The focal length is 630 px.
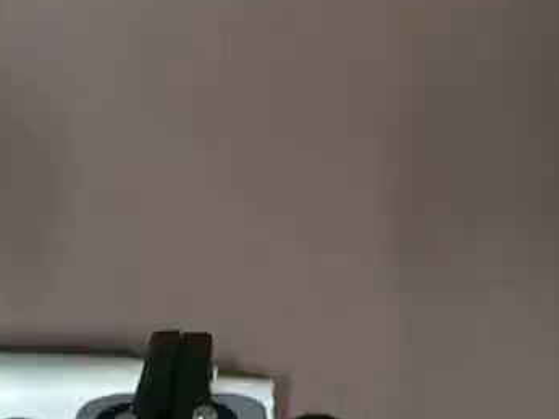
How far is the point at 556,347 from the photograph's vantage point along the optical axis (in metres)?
0.266

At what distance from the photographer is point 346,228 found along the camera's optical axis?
27.0 cm

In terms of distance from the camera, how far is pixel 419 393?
0.266m

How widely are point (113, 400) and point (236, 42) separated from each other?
0.186 metres

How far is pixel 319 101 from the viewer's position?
273 mm

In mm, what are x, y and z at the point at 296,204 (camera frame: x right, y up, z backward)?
(7, 2, -271)

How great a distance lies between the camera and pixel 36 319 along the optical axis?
0.268 metres

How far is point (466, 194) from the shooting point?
0.887 feet

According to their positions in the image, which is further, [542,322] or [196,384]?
[542,322]

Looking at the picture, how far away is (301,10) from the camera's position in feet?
0.905

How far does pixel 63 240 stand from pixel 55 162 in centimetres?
3.5

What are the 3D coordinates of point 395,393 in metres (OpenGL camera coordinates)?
(0.046, -0.073, -0.266)

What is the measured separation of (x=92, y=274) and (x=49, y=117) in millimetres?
73

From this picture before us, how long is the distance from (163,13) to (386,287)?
0.155 metres

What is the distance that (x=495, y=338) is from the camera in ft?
0.875

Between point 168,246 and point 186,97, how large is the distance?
2.59 inches

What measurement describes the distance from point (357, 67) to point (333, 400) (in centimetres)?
14.0

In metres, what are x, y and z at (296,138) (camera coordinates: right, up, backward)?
(0.007, 0.031, -0.273)

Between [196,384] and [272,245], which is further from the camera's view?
[272,245]

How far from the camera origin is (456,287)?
0.268m
